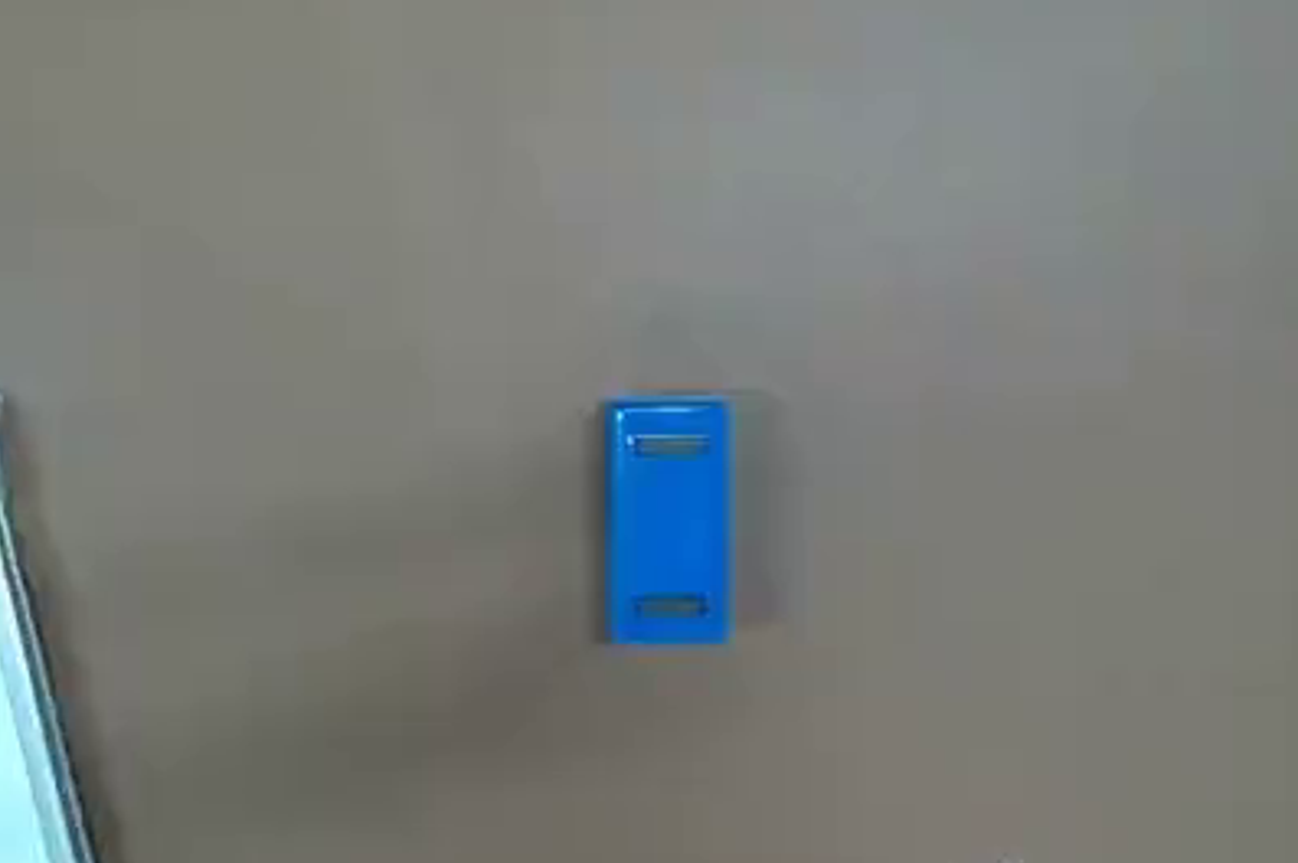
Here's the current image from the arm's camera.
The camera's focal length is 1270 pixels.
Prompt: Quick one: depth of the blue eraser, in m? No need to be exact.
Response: 0.55

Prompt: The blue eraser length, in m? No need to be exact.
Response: 0.11

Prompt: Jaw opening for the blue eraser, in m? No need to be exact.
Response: 0.05

